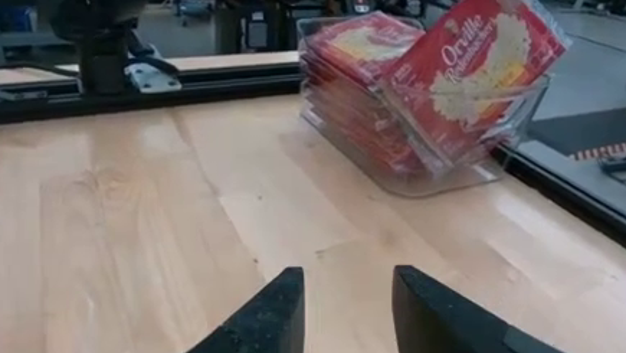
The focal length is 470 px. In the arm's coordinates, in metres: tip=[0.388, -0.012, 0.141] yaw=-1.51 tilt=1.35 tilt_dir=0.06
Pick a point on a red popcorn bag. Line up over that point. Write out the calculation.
Red popcorn bag: at (469, 69)
Where the gripper would land: below the image
Error right in the image ≈ 0.123 m
Error up in the image ≈ 0.294 m
Image right, in the arm's axes = (cos(yaw), sin(yaw)) = (cos(-1.51), sin(-1.51)) = (0.061, -0.998)
Image up, in the arm's axes = (-sin(yaw), cos(yaw)) = (0.998, 0.061)
Move = error right × image right + error up × image up = 0.123 × (0.061, -0.998) + 0.294 × (0.998, 0.061) = (0.301, -0.105) m
New position = tip + move = (0.388, -0.012) + (0.301, -0.105) = (0.689, -0.117) m
Distance to move = √(0.301² + (-0.105)²) = 0.319 m
Lined up before moving (within 0.02 m)? 0.319 ≥ 0.02, so no
